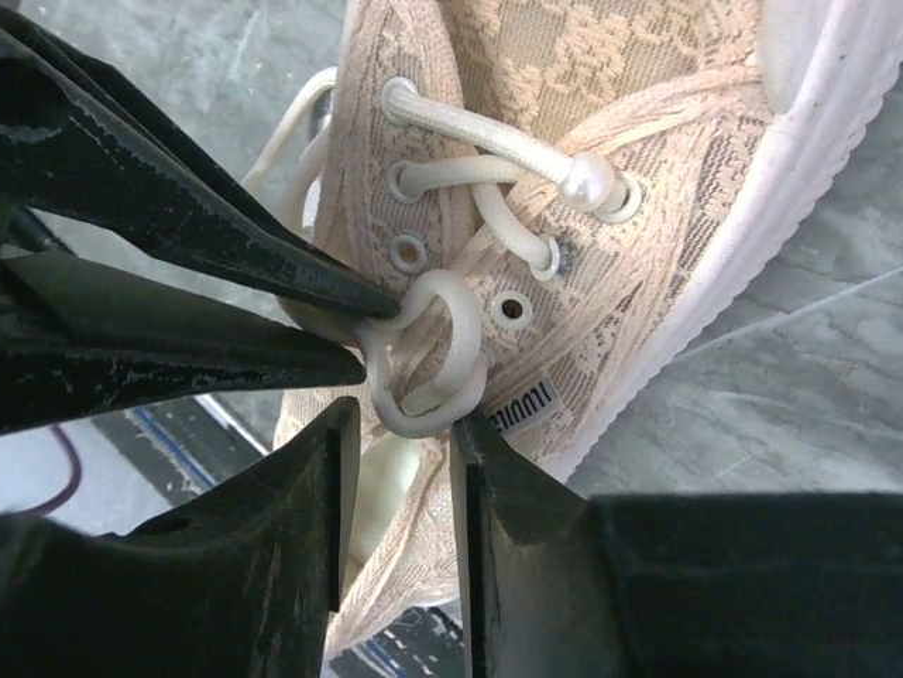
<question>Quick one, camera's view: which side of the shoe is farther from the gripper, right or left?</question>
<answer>Right.</answer>
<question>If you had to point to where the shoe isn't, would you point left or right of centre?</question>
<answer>Left.</answer>
